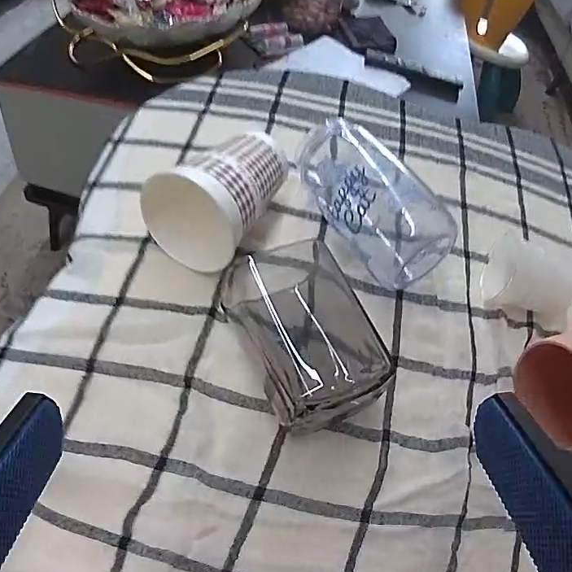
Prompt: Is the measured width of the paper cup at (214, 208) below 100 millimeters?
Response: yep

Prompt: Someone wants to drag the small white cup at (523, 277) to the paper cup at (214, 208). Do they drag it right or left in the picture?
Response: left

